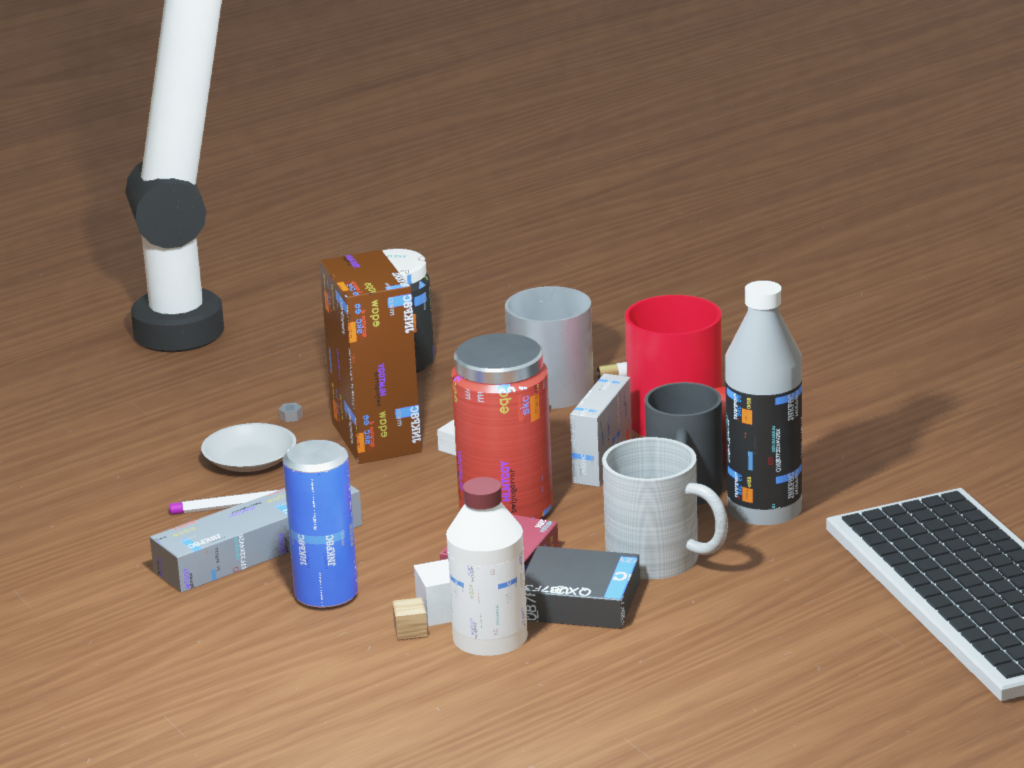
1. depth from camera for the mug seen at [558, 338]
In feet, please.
Roughly 9 feet.
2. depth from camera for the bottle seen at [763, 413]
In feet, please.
Roughly 8 feet.
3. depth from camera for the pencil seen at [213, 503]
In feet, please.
Roughly 8 feet.
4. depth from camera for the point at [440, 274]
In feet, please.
Roughly 10 feet.
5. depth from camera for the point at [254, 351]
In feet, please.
Roughly 9 feet.
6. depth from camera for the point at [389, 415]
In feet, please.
Roughly 8 feet.
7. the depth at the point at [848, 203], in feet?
Roughly 10 feet.
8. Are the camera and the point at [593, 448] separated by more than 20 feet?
No.
